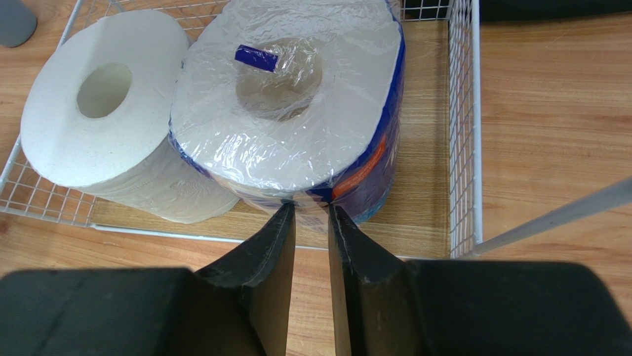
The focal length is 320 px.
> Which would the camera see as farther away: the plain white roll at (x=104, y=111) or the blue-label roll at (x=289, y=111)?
The plain white roll.
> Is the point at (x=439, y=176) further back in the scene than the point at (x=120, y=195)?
Yes.
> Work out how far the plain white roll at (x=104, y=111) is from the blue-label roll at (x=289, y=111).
127 millimetres.
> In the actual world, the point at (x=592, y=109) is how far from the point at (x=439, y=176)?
115 millimetres.
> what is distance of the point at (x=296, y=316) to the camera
224 millimetres.
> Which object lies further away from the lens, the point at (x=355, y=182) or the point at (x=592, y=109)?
The point at (x=592, y=109).
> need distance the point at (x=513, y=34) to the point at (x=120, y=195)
305 millimetres.
